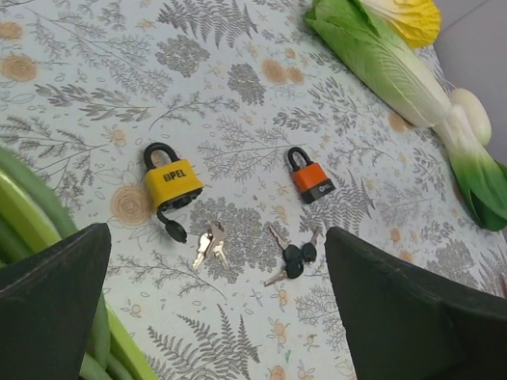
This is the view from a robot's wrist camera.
Operator: Between the key at (309, 252) and the padlock at (309, 178), how far is it (cm)?
Robot: 8.8 centimeters.
Operator: Give me the range from the camera to the padlock at (309, 178). In cm, please.
Robot: 45.9 centimeters.
